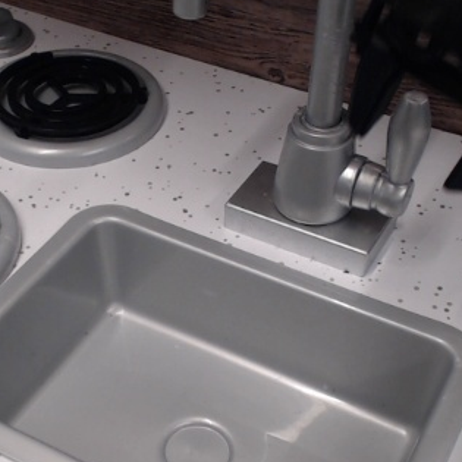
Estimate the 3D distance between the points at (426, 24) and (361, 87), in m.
0.042
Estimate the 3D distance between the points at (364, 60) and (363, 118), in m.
0.032
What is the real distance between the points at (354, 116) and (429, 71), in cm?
4.3
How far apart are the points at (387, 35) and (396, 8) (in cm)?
1.4
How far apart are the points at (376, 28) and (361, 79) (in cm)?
2.3
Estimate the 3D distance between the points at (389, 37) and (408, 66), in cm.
1.7
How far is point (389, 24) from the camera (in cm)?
39.4
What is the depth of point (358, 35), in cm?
40.6
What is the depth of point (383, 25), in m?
0.394
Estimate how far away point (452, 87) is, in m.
0.396
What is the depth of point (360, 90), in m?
0.413
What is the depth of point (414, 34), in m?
0.405
